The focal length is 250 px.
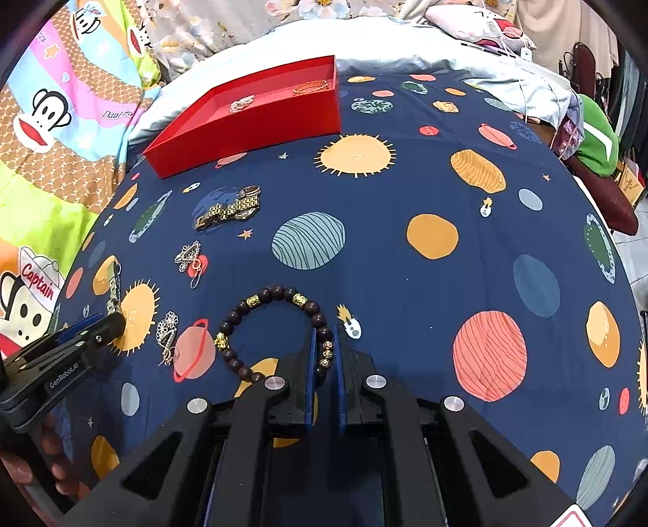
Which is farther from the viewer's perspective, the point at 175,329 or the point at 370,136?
the point at 370,136

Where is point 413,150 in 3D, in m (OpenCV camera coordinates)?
(0.079, -0.109, 0.195)

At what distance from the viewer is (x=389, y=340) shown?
121mm

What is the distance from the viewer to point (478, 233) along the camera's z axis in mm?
141

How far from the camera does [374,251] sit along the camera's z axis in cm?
14.9

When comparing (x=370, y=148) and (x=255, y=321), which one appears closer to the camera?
(x=255, y=321)

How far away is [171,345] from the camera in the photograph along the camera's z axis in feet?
0.463

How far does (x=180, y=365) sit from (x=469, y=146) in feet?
0.977

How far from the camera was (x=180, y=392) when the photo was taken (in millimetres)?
123

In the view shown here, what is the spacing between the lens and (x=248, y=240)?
0.175 meters

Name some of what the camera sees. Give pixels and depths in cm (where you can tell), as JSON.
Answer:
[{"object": "dark bead bracelet", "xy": [280, 324]}, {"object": "red box", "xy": [251, 130], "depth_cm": 21.8}, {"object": "dark red chair", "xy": [613, 203]}, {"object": "gold watch", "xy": [231, 209], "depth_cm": 18.9}, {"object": "pale grey blanket", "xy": [446, 45]}]

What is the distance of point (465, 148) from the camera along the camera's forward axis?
18.9 centimetres

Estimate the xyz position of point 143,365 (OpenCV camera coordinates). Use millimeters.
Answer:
(-130, 66, 136)

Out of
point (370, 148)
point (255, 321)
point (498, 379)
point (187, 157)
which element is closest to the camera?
point (498, 379)

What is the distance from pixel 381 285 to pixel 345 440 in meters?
0.084

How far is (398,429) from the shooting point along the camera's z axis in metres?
0.057

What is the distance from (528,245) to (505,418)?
113mm

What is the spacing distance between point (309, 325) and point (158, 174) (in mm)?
288
